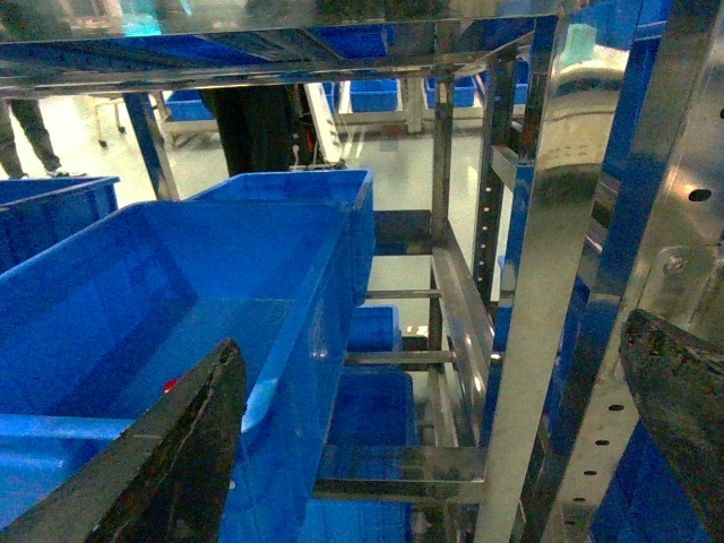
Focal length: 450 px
[request] Find the distance between the point at (602,327) and the camera. (in cm) Return JSON.
[reply] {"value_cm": 36.1}
[request] Tell me how far into the scene the point at (320,306) sits, measured from the camera. (in cm) Return JSON.
[reply] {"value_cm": 43.6}
[request] Could you estimate how far the point at (154,146) is from the camera, in cm? Return JSON.
[reply] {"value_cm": 102.8}
[request] Give the depth of the point at (182,269) relative to the camera. (in cm) Return JSON.
[reply] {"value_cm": 70.3}
